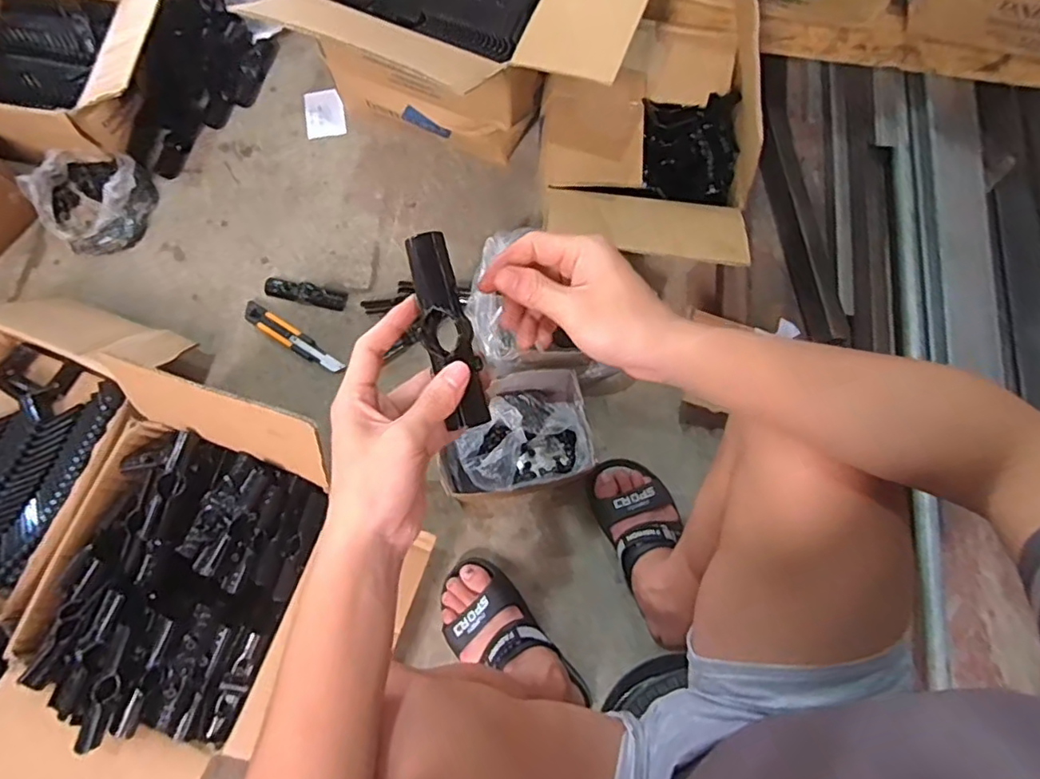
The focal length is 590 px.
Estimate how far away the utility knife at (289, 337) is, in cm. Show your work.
Edges: (245, 309), (343, 371)
Physical size across the line of sight ≈ 17.9 cm
Size in pixels = √((343 - 245)² + (371 - 309)²) = 116 px
Distance = focal length × physical size / size in pixels = 590 × 17.9 / 116 = 91.0 cm
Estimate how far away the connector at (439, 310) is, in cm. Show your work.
Edges: (415, 234), (475, 427)
Physical size across the line of sight ≈ 13.6 cm
Size in pixels = √((475 - 415)² + (427 - 234)²) = 202 px
Distance = focal length × physical size / size in pixels = 590 × 13.6 / 202 = 39.7 cm
